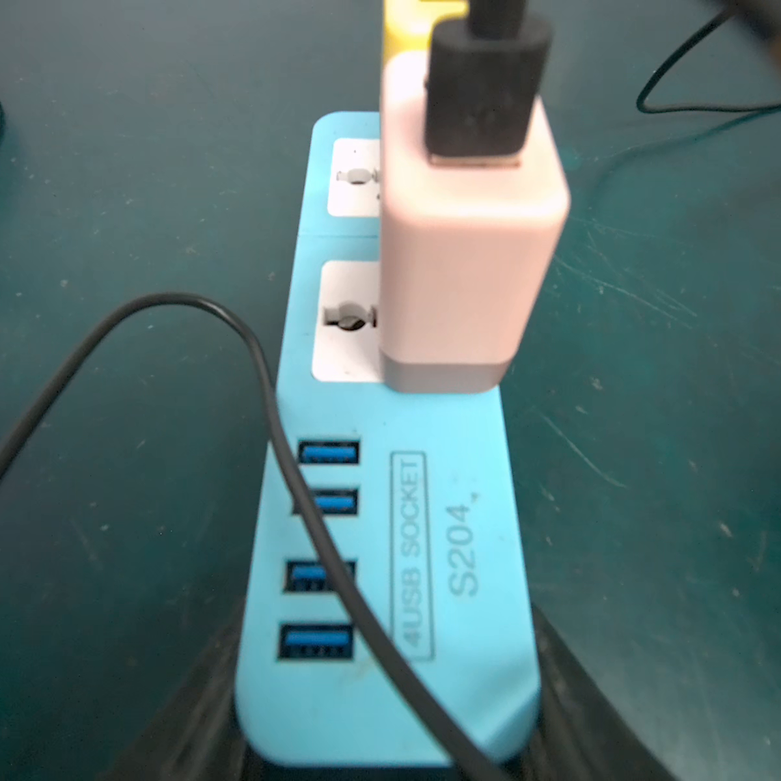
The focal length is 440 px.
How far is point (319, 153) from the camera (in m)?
0.12
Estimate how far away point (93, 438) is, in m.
0.12
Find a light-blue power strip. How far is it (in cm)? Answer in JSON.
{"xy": [410, 470], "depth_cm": 8.2}
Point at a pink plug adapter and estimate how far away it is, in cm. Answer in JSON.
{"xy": [470, 215], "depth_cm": 6.0}
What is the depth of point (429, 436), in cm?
8.5
